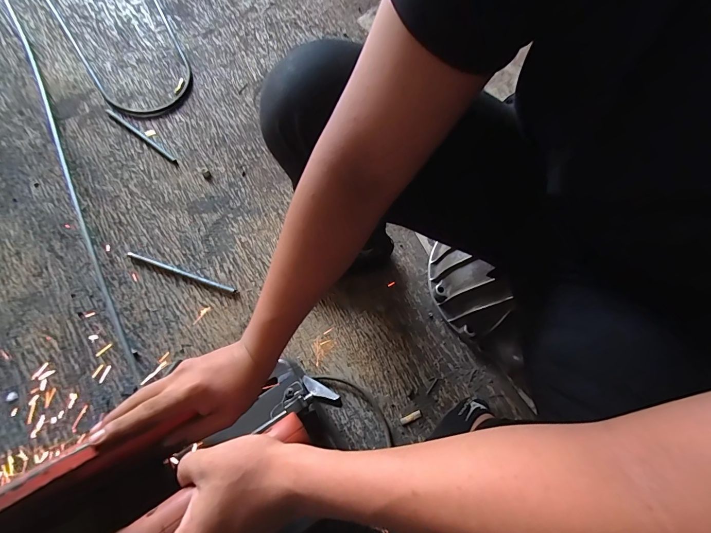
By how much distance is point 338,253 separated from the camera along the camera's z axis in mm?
310

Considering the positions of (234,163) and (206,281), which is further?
(234,163)

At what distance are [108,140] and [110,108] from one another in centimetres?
9.6

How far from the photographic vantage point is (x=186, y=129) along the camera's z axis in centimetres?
84.6

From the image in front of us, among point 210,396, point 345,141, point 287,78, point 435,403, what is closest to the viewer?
point 345,141

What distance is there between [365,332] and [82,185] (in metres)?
0.743

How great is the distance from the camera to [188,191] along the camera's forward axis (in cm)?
79.3

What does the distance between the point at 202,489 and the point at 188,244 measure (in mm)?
609

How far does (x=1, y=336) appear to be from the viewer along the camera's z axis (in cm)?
67.9

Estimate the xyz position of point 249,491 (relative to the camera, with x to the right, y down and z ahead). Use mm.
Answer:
(-76, 162, 242)

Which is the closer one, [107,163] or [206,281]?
[206,281]

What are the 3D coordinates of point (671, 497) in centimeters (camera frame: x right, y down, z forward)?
(15.0, 11.0, 16.0)

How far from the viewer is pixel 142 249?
29.18 inches

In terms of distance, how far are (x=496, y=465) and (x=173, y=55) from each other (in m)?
1.168

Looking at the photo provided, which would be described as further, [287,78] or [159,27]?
[159,27]

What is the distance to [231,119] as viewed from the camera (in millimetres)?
865

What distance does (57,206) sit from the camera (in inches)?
30.42

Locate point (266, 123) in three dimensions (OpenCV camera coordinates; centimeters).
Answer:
(-8.2, -13.2, 31.1)

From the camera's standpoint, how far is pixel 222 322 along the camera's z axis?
69.7 centimetres

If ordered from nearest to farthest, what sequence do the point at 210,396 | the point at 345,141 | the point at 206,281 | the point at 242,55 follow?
1. the point at 345,141
2. the point at 210,396
3. the point at 206,281
4. the point at 242,55

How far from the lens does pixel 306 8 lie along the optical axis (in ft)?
3.312

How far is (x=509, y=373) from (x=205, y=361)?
0.580 meters

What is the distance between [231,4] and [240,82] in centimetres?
30.3
